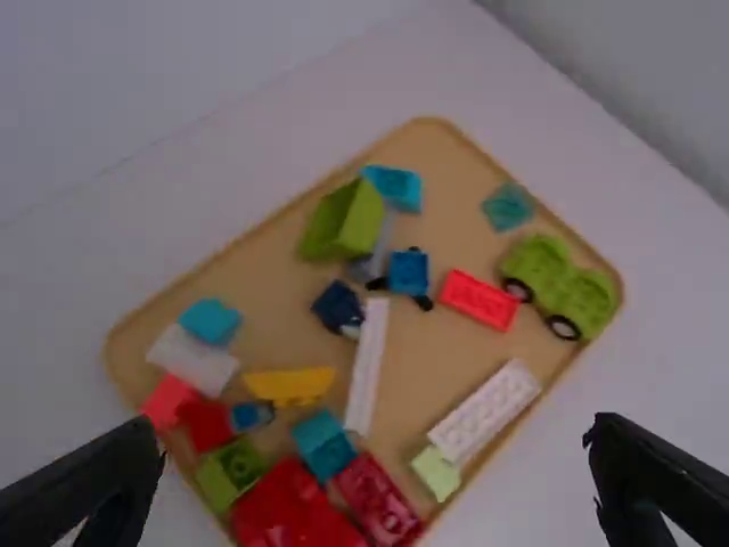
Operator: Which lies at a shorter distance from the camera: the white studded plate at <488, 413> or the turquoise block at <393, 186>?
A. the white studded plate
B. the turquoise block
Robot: A
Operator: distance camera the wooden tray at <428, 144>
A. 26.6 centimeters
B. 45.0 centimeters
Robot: B
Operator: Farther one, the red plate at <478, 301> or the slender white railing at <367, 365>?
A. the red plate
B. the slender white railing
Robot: A
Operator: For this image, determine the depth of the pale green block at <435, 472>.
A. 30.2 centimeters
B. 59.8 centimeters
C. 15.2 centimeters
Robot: A
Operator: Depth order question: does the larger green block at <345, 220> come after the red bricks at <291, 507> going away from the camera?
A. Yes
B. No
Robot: A
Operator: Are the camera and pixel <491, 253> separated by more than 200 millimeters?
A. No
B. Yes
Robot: B
